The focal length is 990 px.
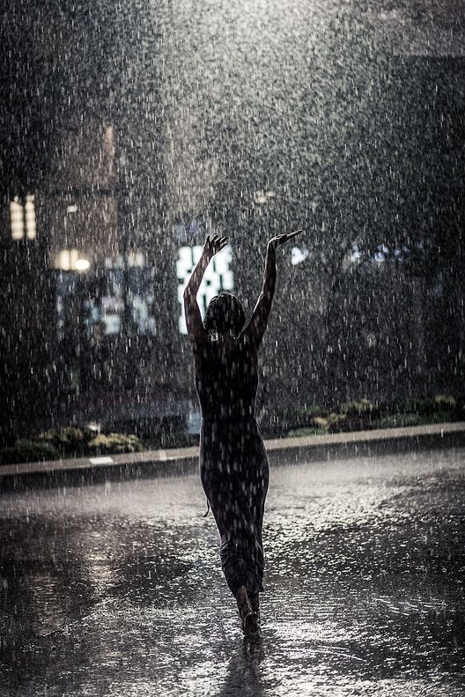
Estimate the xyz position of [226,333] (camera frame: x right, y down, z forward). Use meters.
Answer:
(-0.03, -0.08, 5.54)

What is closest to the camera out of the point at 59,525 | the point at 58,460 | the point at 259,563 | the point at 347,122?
the point at 259,563

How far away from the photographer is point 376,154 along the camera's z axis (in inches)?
877

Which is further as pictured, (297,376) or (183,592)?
(297,376)

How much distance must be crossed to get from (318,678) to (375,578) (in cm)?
197

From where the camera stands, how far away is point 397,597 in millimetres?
5923

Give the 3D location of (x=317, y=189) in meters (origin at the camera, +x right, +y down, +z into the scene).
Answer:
(1.92, -3.58, 22.42)

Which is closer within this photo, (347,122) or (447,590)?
(447,590)

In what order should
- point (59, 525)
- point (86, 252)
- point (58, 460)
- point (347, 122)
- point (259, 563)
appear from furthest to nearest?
point (86, 252), point (347, 122), point (58, 460), point (59, 525), point (259, 563)

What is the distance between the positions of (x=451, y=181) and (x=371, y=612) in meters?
17.9

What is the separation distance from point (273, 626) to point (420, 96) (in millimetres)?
19191

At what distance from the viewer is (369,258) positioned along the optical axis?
2387cm

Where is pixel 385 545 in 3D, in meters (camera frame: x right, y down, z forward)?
(1.13, 1.46, 7.36)

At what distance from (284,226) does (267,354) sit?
306 centimetres

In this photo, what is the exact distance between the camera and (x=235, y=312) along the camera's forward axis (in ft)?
18.3

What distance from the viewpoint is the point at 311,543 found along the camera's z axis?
24.8 ft

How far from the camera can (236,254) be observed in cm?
2398

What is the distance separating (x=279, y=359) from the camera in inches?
934

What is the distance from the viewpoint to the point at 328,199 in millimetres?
22405

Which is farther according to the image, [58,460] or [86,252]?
[86,252]

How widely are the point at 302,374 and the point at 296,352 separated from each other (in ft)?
2.88

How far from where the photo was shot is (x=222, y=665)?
481 centimetres

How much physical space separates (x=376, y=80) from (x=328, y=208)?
315cm
